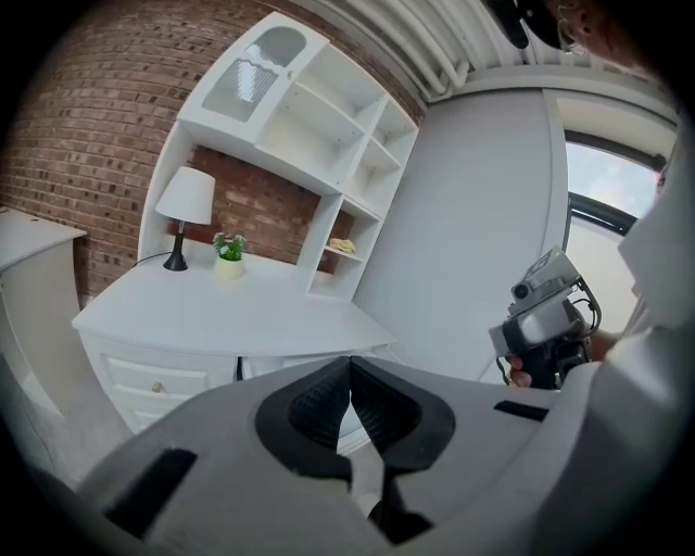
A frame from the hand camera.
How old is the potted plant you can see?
I can't tell its age
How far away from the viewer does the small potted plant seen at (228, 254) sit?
Its depth is about 0.549 metres.
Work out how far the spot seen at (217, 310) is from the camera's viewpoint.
Maybe 0.396 metres.
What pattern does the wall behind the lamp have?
It has a pattern of reddish-brown bricks laid in rows with lighter mortar lines.
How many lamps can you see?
One
